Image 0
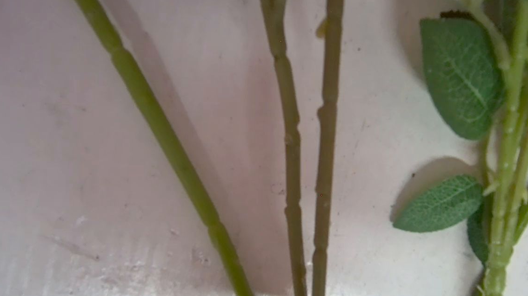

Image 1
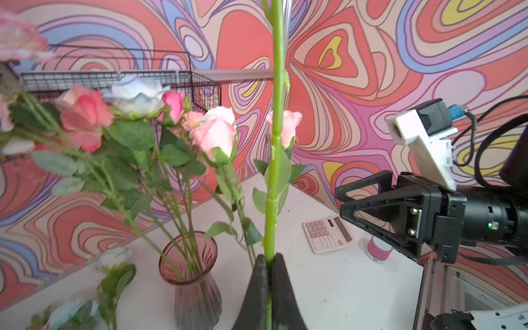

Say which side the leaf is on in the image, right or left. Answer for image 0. right
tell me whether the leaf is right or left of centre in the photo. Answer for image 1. left
